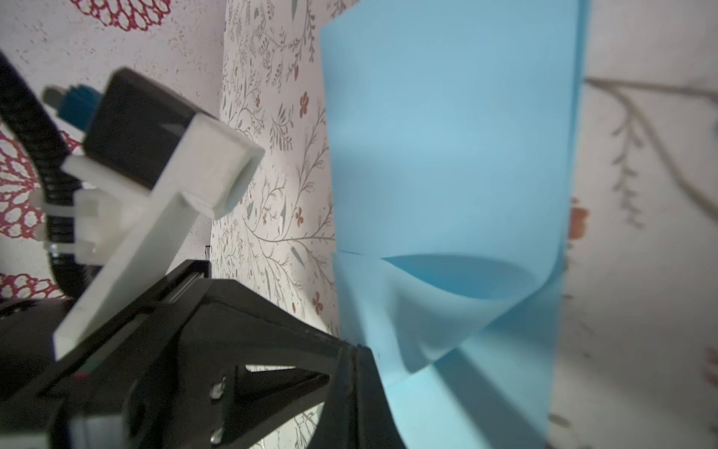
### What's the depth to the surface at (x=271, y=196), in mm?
247

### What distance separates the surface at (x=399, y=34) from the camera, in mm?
94

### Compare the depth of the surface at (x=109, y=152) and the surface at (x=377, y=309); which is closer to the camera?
surface at (x=109, y=152)

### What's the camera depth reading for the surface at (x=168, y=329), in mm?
92

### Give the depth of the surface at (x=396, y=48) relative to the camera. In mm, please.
95

